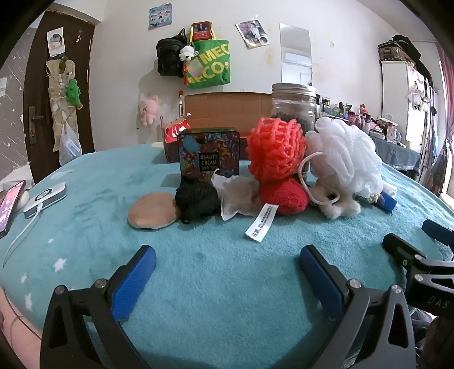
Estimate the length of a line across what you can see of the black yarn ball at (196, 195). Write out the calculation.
Actual size ≈ 3.7 cm
Edges: (175, 203), (215, 189)
Size in pixels = √((215 - 175)² + (203 - 189)²) = 42 px
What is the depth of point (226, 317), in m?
0.073
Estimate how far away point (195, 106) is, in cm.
46.9
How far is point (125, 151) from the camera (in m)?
0.430
